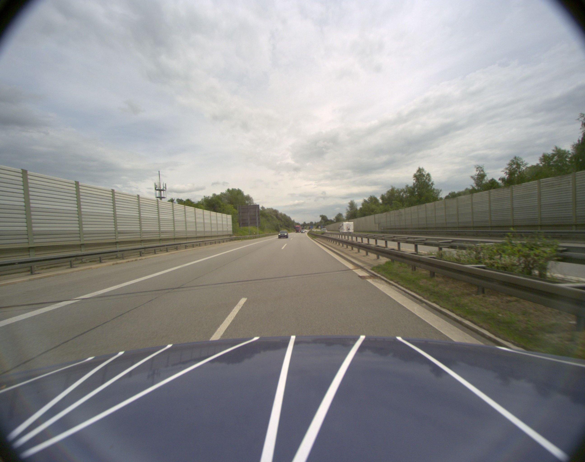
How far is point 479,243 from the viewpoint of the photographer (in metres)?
15.6

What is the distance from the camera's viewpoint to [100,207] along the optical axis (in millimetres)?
11667

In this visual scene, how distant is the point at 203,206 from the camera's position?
3857 centimetres

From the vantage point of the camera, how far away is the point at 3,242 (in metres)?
7.72

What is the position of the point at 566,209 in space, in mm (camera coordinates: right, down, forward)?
(18933, -1619, 14257)

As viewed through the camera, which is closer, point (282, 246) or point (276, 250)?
point (276, 250)

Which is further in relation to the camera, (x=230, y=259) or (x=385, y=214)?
(x=385, y=214)

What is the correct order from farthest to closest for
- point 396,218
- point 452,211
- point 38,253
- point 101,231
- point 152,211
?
point 396,218, point 452,211, point 152,211, point 101,231, point 38,253

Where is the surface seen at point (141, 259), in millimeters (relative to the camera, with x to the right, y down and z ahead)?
(-8994, 1582, 12166)

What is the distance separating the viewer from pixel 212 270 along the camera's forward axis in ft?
28.4

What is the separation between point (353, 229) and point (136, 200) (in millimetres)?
39866

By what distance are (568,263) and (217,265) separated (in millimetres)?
10726

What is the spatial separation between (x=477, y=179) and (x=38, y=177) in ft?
212

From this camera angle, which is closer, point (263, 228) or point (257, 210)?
point (257, 210)

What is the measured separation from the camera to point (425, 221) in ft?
99.5

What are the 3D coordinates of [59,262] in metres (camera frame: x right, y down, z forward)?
(-9.53, 1.18, 8.38)

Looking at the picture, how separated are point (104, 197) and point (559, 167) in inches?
1841

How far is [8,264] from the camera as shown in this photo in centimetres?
782

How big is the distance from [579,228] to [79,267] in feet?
97.9

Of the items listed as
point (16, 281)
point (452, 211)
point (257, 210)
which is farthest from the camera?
point (257, 210)

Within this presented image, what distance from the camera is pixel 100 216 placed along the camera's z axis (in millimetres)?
11637

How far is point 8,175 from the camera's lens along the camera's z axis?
7978 millimetres

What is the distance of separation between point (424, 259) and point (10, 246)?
52.4ft
